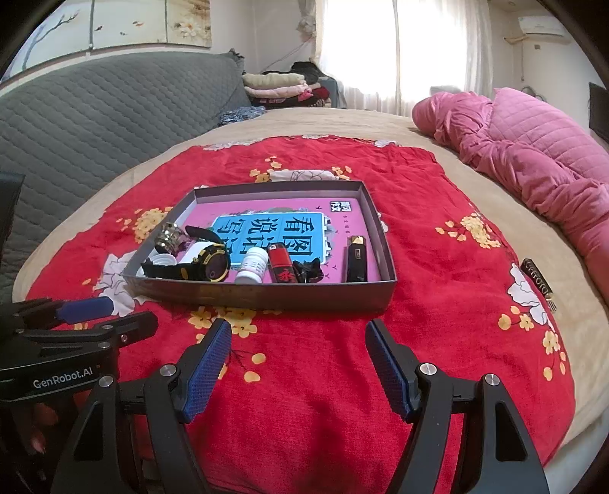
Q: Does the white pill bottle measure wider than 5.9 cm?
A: No.
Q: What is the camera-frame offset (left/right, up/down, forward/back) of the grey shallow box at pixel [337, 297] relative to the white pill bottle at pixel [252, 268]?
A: Right: 7.9 cm, then down: 2.6 cm, then back: 1.7 cm.
